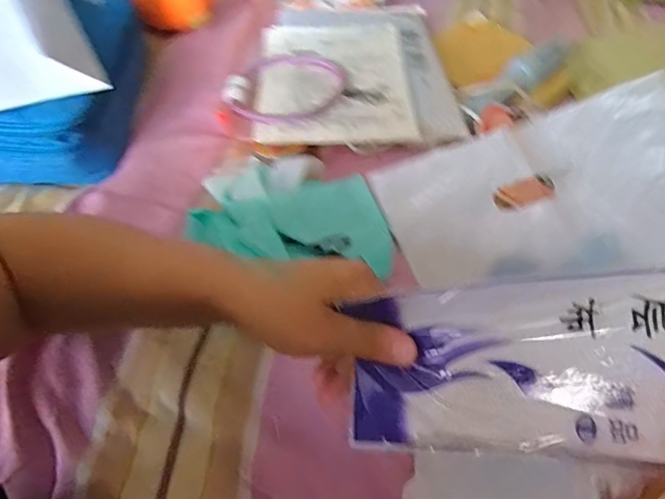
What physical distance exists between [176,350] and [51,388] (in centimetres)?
9.4

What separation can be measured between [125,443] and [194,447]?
50 millimetres

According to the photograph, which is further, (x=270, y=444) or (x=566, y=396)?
(x=270, y=444)

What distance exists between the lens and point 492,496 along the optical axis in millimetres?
278

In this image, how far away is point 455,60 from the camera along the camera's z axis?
698mm

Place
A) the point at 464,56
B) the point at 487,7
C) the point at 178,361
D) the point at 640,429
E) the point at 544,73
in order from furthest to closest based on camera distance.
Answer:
the point at 487,7 > the point at 464,56 > the point at 544,73 > the point at 178,361 > the point at 640,429

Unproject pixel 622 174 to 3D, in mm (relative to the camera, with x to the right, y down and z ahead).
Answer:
(190, -49, 280)

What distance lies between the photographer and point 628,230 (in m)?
0.285

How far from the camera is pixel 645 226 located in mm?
278

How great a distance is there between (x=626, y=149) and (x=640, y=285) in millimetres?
120

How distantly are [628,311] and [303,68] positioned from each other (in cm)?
47.6

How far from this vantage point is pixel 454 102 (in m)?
0.551

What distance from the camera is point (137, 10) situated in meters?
0.581

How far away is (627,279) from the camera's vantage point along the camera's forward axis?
200mm

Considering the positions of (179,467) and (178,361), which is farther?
(178,361)

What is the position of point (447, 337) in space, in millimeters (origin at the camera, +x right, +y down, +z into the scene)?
(63, 48, 240)

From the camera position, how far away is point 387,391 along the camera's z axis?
0.823ft

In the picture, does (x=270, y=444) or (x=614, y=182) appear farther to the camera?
(x=270, y=444)

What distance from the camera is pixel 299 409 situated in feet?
1.082

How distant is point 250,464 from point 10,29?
54.0 cm

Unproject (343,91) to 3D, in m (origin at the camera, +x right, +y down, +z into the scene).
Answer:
(0.015, -0.185, 0.531)

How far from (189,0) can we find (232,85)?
18.1cm

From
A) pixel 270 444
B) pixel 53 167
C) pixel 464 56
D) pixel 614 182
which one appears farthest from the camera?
pixel 464 56
